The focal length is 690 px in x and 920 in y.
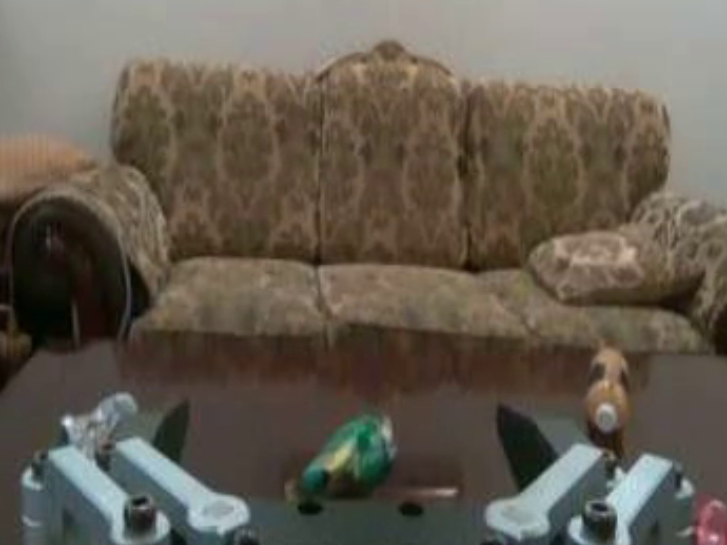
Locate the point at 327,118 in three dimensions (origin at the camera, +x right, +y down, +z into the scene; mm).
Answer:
(-135, -420, 2451)

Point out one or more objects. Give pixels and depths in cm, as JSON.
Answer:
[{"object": "green wrapper", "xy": [348, 455], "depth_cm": 95.4}, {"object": "red wrapper", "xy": [723, 535], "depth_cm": 89.8}]

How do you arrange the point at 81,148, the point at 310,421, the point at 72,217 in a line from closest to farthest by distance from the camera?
the point at 310,421 → the point at 72,217 → the point at 81,148

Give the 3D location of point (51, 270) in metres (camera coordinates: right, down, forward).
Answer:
(-0.844, -0.004, 1.792)

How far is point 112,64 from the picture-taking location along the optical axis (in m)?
2.582

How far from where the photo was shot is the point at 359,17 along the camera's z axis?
105.84 inches

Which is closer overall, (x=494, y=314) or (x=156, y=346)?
(x=156, y=346)

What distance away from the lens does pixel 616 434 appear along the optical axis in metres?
1.178

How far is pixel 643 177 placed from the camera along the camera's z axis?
256.0 cm

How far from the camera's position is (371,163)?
245.5 cm

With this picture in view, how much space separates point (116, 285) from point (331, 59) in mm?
1222

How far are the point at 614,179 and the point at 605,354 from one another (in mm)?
1331

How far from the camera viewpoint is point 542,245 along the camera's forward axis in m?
2.486

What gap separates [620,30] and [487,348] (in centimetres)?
174.5

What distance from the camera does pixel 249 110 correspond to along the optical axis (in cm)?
239.5

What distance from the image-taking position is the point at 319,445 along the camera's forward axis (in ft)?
3.484

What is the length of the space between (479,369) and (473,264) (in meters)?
1.115

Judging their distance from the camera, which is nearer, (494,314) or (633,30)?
(494,314)
